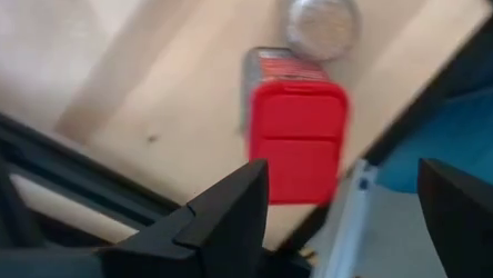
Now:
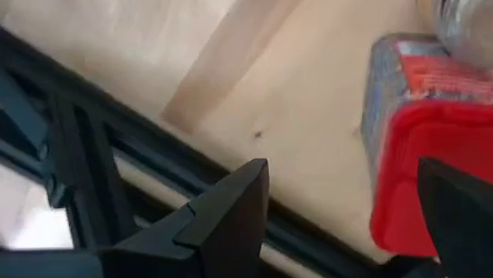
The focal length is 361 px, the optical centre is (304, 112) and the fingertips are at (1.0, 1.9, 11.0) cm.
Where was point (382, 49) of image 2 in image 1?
[250, 58]
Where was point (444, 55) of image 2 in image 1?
[292, 57]
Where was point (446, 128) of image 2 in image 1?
[289, 98]
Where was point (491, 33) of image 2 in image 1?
[313, 36]
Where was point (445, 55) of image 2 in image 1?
[293, 57]
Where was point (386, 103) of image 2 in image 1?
[250, 90]
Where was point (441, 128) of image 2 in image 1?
[285, 98]
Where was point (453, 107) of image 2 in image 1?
[290, 83]
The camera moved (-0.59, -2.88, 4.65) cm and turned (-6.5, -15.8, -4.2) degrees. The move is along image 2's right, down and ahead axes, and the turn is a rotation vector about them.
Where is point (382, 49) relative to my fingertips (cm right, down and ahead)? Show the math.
In image 1: (250, 58)
Lens distortion: small
Corrected for the turn = (250, 58) rotated by (6.5, 15.8, 4.2) degrees = (356, 15)
Disparity in y = 15 - 49 = -34 px
Pixels from centre = 15 - 112 = -97 px
Depth = (focal length · move down - pixels from centre · move ahead) / disparity = (361 · (-2.88) - (-97) · 4.65) / (-34) = (-1039.68 - (-451.05)) / (-34) = -588.63 / (-34) = 17.3 cm
Right of the camera = (x - centre x) · depth / focal length = (382 - 304) · 17.3 / 361 = 3.7 cm
Down from the camera = (y - centre y) · depth / focal length = (49 - 112) · 17.3 / 361 = -3.0 cm
From the fingertips = (right, down, depth) - fingertips = (3.7, -3.0, 17.3) - (1.0, 1.9, 11.0) = (2.7, -4.9, 6.3) cm
Between the fingers? no
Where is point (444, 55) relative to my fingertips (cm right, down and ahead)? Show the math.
In image 1: (292, 57)
Lens distortion: small
Corrected for the turn = (292, 57) rotated by (6.5, 15.8, 4.2) degrees = (400, 15)
Disparity in x = 400 - 444 = -44 px
Pixels from centre = 400 - 304 = 96 px
Depth = (focal length · move right - pixels from centre · move ahead) / disparity = (361 · (-0.59) - 96 · 4.65) / (-44) = (-212.99 - 446.4) / (-44) = -659.39 / (-44) = 15.0 cm
Right of the camera = (x - centre x) · depth / focal length = (444 - 304) · 15.0 / 361 = 5.8 cm
Down from the camera = (y - centre y) · depth / focal length = (55 - 112) · 15.0 / 361 = -2.4 cm
From the fingertips = (right, down, depth) - fingertips = (5.8, -2.4, 15.0) - (1.0, 1.9, 11.0) = (4.8, -4.3, 4.0) cm
Between the fingers? no
